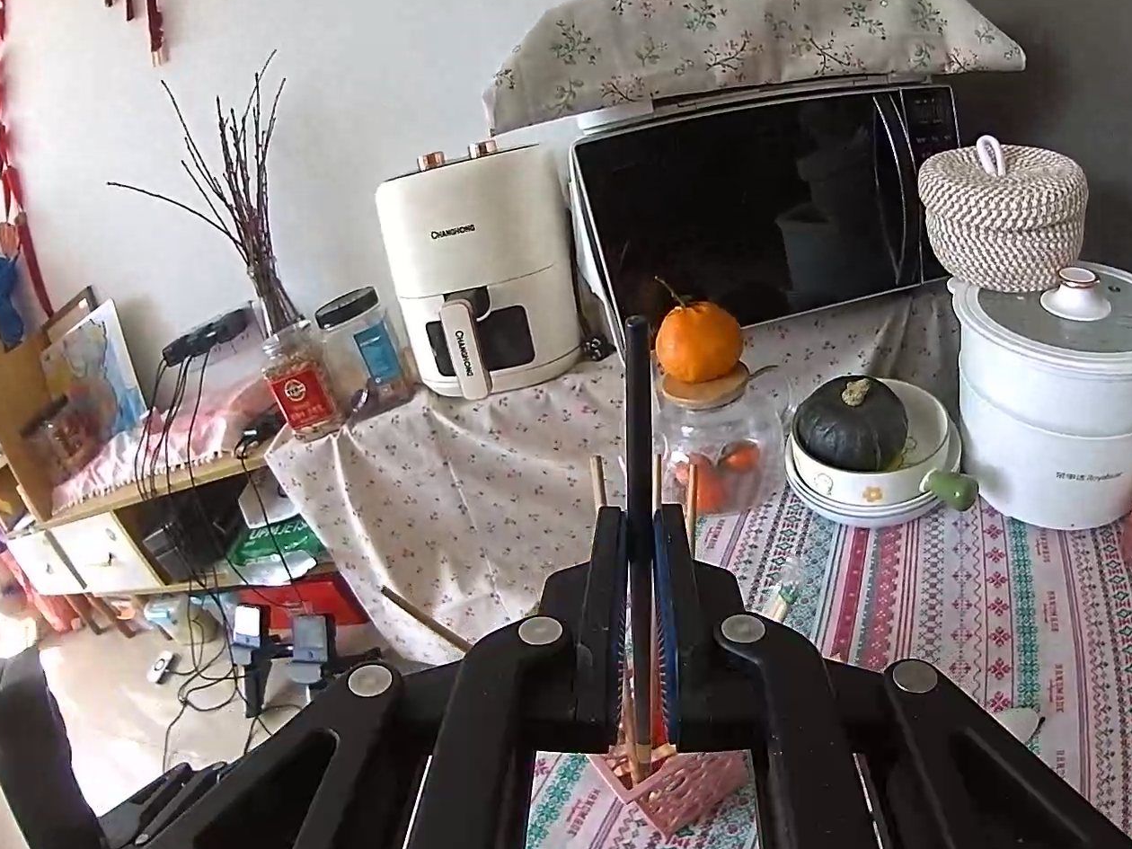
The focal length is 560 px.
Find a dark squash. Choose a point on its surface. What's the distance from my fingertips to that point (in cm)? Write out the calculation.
Where the fingertips would meet: at (648, 533), depth ≈ 12.9 cm
Dark squash: at (851, 422), depth ≈ 44.5 cm
Forward = object depth - fingertip depth = 44.5 - 12.9 = 31.6 cm
Right of the fingertips ≈ 17.5 cm
Down from the fingertips ≈ -0.1 cm
Straight-line distance = √(forward² + right² + down²) = √(31.6² + 17.5² + (-0.1)²) = 36.1 cm
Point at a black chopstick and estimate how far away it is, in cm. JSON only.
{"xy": [636, 414], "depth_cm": 14.1}
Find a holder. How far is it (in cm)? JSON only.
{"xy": [685, 782], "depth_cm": 24.4}
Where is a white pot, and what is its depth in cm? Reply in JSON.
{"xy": [1070, 395], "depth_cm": 31.1}
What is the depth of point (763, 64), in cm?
47.0
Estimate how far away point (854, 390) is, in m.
0.450
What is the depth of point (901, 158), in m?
0.532
